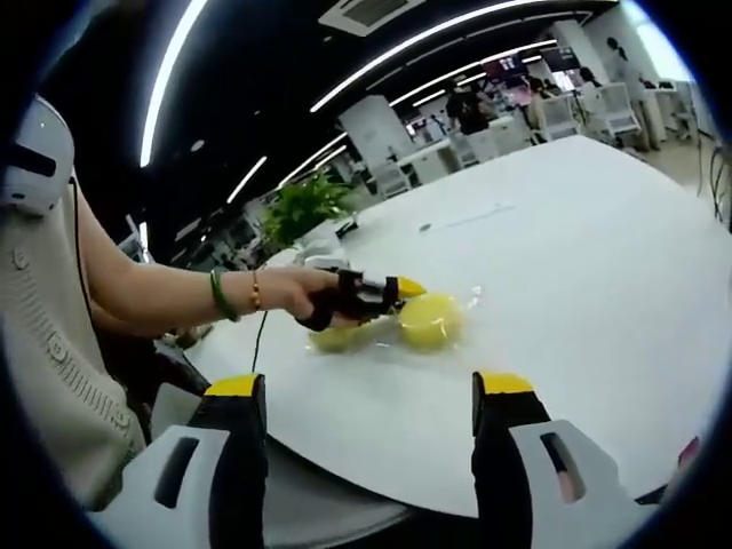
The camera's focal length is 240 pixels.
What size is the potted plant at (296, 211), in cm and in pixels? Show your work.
Actual size ≈ 36.2 cm
Edge pixels: (264, 229), (345, 185)
Apparent size = sqrt((345 - 264)^2 + (229 - 185)^2) = 92 px
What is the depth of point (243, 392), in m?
0.082
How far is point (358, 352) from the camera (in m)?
0.363
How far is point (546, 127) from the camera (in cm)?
164.2
